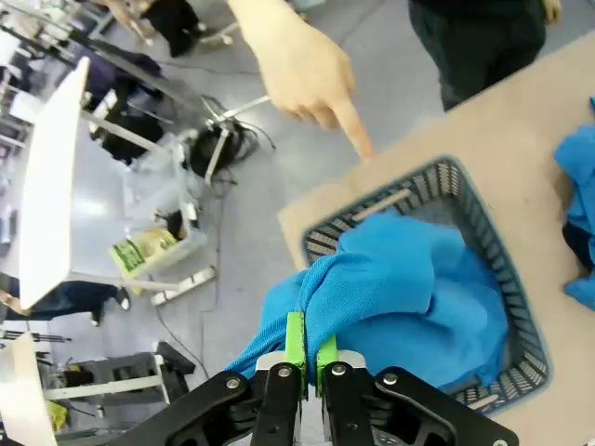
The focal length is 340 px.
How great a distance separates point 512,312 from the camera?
1.216 ft

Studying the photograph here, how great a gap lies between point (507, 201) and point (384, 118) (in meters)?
1.14

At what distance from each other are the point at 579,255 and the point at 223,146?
68.42 inches

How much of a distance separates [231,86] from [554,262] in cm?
202.1

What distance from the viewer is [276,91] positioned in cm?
32.5

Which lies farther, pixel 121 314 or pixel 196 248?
pixel 121 314

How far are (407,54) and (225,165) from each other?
3.772 ft

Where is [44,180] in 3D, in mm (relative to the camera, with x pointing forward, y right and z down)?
(1250, -1186, -195)

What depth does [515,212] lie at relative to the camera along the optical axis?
1.372ft

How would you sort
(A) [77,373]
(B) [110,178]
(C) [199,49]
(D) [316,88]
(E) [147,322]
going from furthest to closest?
1. (B) [110,178]
2. (C) [199,49]
3. (E) [147,322]
4. (A) [77,373]
5. (D) [316,88]

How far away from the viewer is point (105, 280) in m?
1.38

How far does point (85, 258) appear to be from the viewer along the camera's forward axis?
100.00 inches

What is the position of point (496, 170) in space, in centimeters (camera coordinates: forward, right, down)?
(44.1, 29.6, -7.8)

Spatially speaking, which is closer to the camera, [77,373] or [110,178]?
[77,373]

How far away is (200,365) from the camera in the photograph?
1.68m

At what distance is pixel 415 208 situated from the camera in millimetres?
479

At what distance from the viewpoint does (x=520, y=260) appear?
40.3 cm
